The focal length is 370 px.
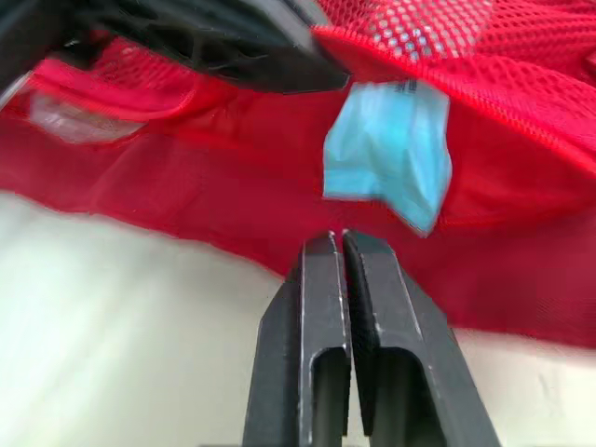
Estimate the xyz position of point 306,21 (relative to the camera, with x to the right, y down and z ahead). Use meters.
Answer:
(0.002, -0.055, 0.099)

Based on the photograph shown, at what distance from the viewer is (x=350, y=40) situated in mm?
100

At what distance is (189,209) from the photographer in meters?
0.150

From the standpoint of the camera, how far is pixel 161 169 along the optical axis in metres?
0.157

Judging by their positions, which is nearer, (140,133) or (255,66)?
(255,66)

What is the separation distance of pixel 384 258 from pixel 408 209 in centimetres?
3.5

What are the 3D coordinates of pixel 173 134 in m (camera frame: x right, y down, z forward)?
(-0.055, -0.039, 0.159)

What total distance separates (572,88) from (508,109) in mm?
28

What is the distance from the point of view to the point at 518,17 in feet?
0.384

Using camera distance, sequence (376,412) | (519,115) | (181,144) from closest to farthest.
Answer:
1. (376,412)
2. (519,115)
3. (181,144)

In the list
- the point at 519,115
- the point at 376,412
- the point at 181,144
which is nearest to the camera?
the point at 376,412

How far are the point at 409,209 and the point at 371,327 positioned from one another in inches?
2.04

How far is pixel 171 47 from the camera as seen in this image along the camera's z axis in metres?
0.102

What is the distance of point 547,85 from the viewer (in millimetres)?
102

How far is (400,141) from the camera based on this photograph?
0.100 m

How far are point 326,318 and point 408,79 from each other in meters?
0.073

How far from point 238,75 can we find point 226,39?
0.014m

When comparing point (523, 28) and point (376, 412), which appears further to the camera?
point (523, 28)

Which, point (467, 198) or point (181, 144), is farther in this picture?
point (181, 144)

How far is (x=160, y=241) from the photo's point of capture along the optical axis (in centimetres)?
15.3

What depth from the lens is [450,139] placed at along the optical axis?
0.103 metres

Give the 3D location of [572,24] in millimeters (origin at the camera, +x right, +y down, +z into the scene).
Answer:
(90, -65, 120)

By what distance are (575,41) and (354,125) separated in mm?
83
